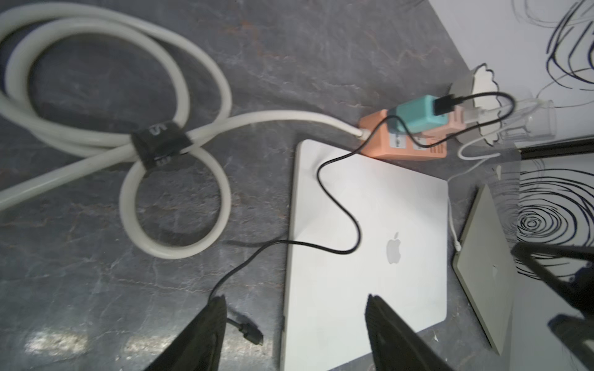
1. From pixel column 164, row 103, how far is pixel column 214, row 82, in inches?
1.7 inches
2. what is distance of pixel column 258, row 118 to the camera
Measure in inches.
6.1 inches
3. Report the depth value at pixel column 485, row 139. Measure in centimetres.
36.5 centimetres
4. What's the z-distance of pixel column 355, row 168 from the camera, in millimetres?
236 millimetres
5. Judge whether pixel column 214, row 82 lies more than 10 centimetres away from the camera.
Yes
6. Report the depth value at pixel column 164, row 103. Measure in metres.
0.151 metres
